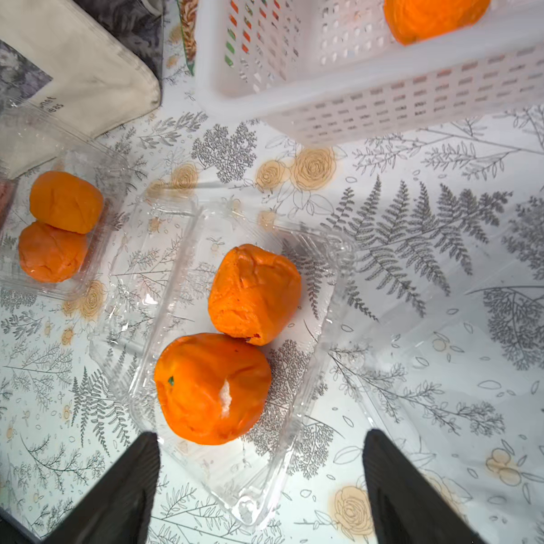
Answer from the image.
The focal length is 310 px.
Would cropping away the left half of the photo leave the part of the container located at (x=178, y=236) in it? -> no
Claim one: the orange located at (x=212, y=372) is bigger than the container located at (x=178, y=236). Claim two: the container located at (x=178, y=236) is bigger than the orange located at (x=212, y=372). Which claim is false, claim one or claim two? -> claim one
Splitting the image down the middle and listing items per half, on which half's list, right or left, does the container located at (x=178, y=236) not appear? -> right
